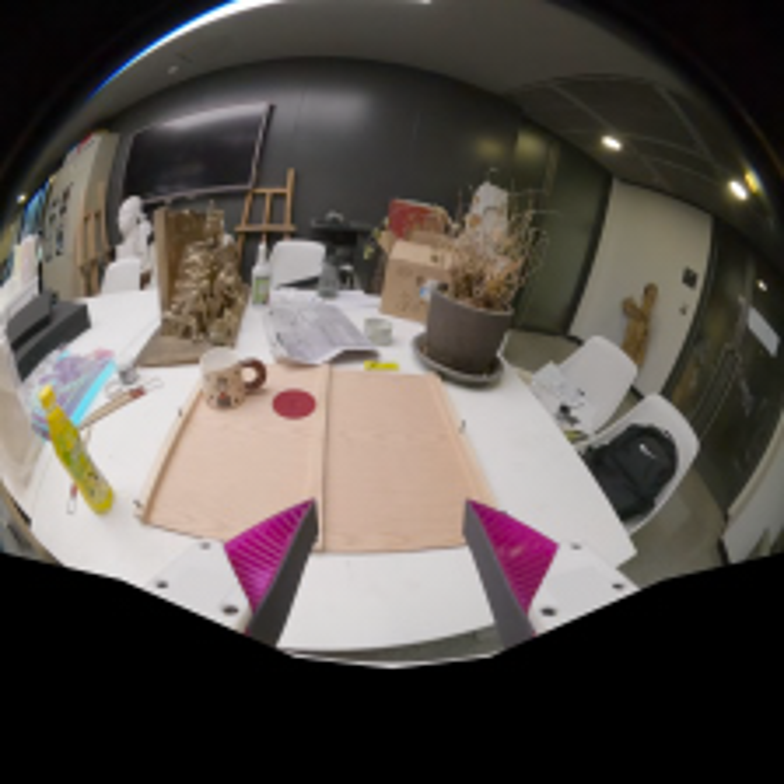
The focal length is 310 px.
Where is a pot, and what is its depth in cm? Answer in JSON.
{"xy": [467, 330], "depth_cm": 72.5}
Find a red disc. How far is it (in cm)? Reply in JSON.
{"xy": [295, 404], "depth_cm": 60.0}
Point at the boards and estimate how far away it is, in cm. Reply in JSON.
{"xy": [344, 456], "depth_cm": 51.6}
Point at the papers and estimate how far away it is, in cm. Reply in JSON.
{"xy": [330, 334], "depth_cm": 86.0}
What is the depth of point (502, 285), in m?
0.723
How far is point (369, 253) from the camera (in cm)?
91.7
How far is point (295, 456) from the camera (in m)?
0.494
